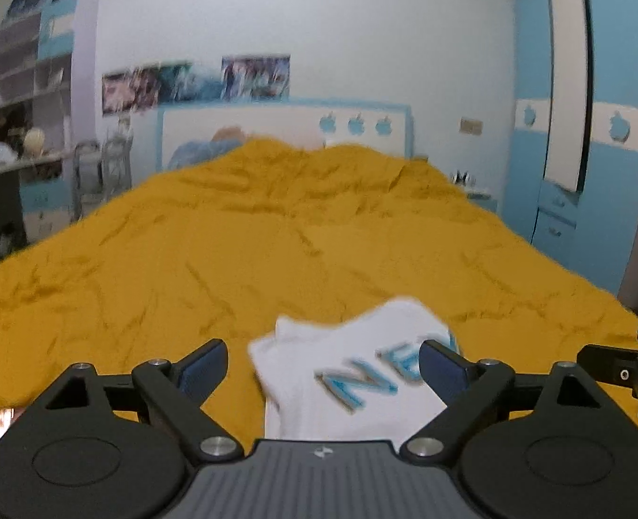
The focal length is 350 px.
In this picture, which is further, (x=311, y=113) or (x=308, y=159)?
(x=311, y=113)

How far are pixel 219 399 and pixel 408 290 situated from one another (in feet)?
1.350

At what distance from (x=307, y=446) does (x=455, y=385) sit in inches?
2.66

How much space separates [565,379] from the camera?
77 mm

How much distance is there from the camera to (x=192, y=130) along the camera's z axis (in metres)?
1.951

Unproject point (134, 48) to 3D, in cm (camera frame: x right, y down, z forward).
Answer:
(-120.0, -136.7, 174.5)

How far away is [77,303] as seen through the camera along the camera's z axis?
0.536m

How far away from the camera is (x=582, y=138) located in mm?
1419

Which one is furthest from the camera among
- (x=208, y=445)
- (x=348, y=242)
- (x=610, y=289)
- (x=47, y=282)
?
(x=610, y=289)

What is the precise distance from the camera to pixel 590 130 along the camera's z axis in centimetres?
136.3

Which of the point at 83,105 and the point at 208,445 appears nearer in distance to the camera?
the point at 208,445

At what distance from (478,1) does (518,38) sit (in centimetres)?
38.5

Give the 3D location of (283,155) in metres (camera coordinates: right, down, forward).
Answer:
(-0.173, -0.502, 1.643)

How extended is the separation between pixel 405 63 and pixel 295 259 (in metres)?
1.809

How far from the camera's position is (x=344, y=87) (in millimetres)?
1986

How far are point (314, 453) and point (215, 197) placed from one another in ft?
4.542

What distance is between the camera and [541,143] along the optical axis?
5.962 ft

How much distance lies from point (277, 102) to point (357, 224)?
1314mm

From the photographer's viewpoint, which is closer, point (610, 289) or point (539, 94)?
point (610, 289)

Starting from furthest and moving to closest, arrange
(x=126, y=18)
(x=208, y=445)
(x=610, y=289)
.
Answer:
(x=126, y=18)
(x=610, y=289)
(x=208, y=445)

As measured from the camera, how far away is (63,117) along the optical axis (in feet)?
5.397

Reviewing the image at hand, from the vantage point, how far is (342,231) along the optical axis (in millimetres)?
972

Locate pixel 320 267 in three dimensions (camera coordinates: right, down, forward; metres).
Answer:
(0.004, 0.016, 0.751)
